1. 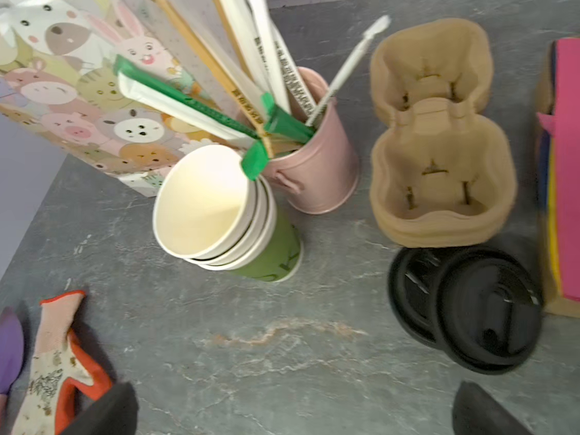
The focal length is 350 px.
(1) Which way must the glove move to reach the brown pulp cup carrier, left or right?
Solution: right
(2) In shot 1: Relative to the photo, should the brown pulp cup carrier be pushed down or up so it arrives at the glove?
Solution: down
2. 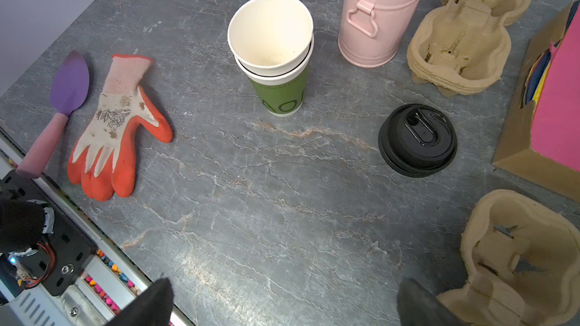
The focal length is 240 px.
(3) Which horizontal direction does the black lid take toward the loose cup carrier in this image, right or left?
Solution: right
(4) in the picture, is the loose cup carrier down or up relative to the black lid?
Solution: down
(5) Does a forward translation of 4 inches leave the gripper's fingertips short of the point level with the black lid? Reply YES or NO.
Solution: YES
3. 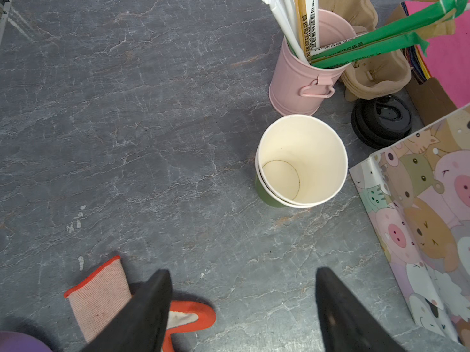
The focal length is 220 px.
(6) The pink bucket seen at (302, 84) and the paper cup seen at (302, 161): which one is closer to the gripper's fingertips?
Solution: the paper cup
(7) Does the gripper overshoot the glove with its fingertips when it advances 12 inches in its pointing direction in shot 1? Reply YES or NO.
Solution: YES
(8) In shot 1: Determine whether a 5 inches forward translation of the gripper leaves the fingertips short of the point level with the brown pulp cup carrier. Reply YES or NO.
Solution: YES
